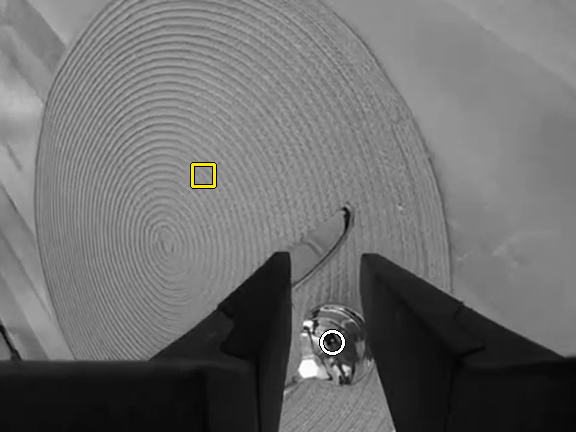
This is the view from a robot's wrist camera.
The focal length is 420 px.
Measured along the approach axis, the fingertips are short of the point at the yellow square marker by 161 mm.
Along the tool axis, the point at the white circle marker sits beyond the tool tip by 73 mm.
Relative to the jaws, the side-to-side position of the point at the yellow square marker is 66 mm to the left.
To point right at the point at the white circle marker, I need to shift 9 mm to the right and 81 mm down.
